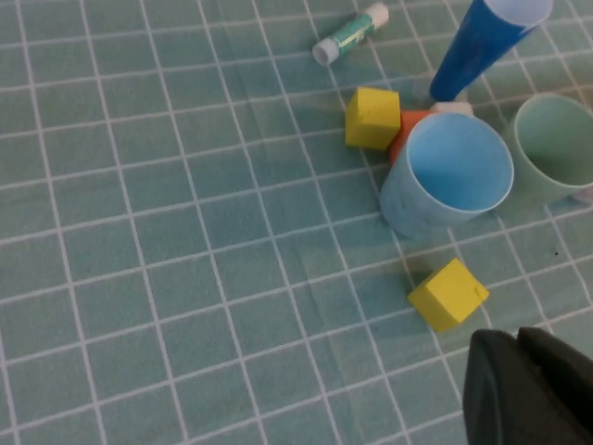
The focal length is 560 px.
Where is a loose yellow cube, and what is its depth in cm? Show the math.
Pixel: (449, 293)
Endpoints: (423, 318), (472, 275)
Span in the image = √((472 - 423)² + (318 - 275)²) = 65 px
Real span ≈ 4.8 cm
Distance from the camera = focal length × real span / span in the image = 560 × 4.8 / 65 = 41.4 cm
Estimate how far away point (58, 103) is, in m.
0.426
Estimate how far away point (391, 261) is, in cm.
43.4
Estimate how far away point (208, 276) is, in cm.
40.0
